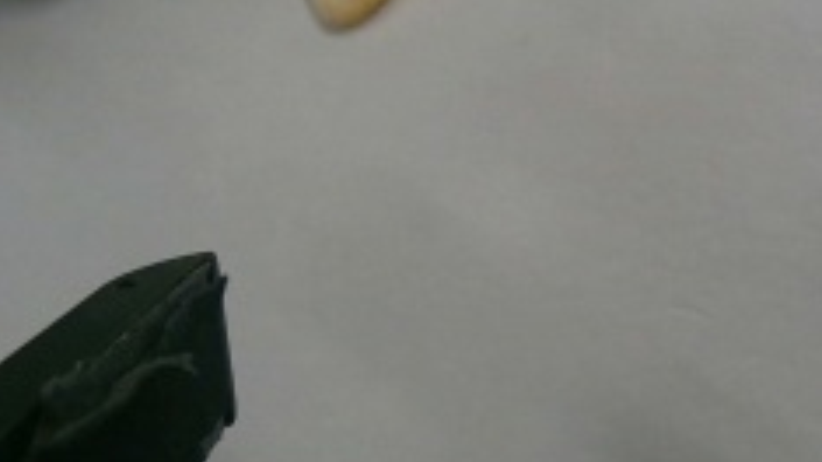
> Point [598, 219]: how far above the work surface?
0.0 cm
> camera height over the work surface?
16.1 cm
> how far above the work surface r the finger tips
5.6 cm
